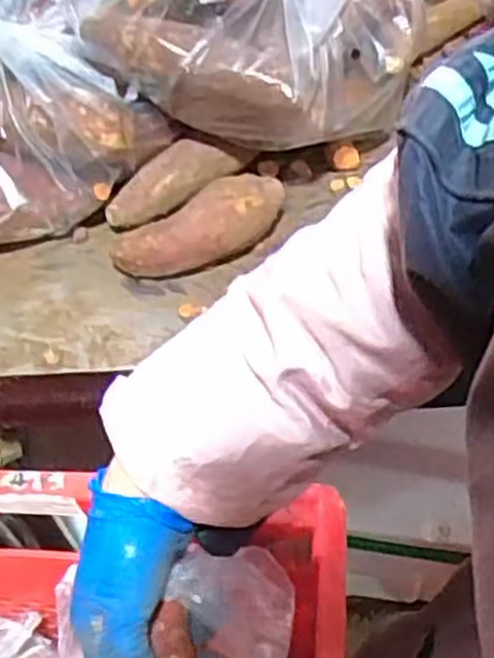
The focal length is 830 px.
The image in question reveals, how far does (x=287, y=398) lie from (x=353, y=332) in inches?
1.74

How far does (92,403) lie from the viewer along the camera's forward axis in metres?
0.64

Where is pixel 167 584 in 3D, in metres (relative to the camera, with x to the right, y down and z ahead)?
(-0.042, 0.133, 0.416)

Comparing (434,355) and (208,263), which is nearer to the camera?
(434,355)

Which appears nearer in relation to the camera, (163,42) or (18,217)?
(163,42)

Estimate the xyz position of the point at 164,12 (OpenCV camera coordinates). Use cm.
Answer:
(-5.5, -20.8, 59.7)

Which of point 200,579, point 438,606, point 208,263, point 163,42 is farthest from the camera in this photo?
point 208,263

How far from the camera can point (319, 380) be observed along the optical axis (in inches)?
14.91

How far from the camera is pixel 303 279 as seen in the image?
37.1 cm

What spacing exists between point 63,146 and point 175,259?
0.364ft

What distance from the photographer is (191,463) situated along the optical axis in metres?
0.39

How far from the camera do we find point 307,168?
71.0 cm

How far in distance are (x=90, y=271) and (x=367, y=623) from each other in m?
0.87

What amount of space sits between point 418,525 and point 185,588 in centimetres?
55.5

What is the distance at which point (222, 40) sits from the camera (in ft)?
1.97

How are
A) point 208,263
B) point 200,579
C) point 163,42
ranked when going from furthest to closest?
point 208,263
point 163,42
point 200,579

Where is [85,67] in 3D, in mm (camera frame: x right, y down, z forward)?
(-115, -184, 633)

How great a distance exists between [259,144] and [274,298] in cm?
32.0

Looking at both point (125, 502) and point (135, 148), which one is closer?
point (125, 502)

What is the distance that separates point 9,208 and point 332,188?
0.837 ft

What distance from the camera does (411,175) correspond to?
1.011 ft

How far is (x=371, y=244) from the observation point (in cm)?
36.3

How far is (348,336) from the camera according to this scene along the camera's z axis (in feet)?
1.19
